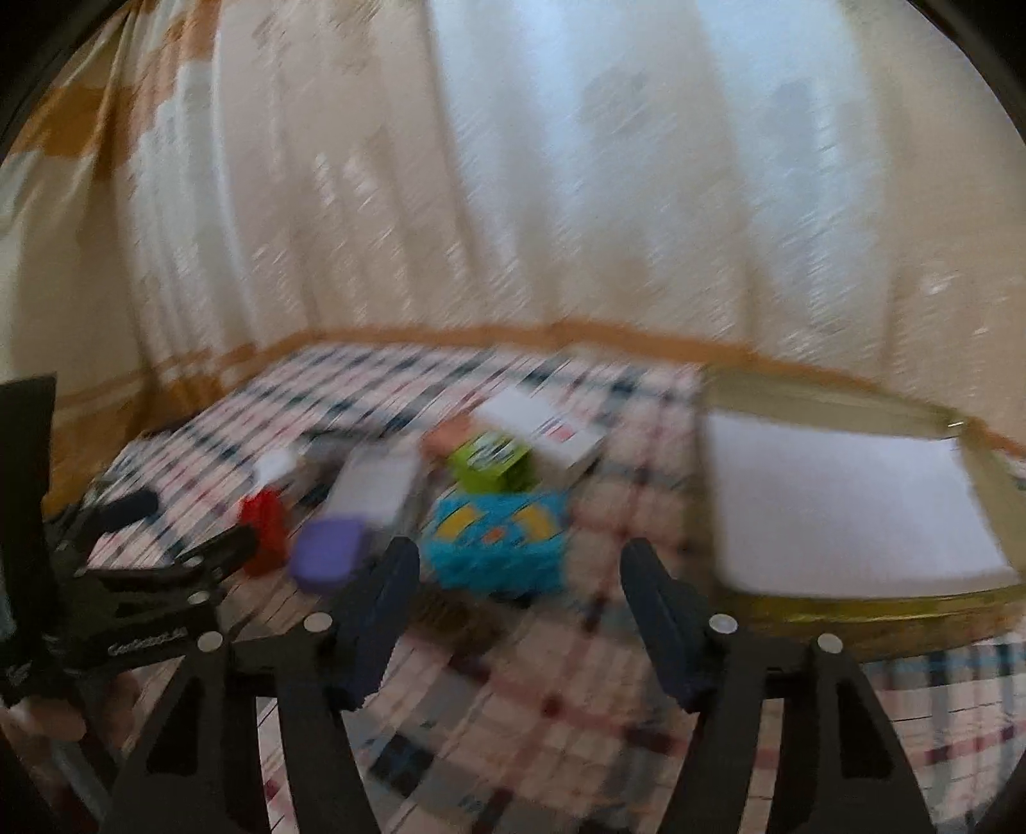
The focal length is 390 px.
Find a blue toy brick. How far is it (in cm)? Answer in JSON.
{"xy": [482, 543], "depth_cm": 17.6}
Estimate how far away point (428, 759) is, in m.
0.116
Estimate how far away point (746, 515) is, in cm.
19.8
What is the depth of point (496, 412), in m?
0.255
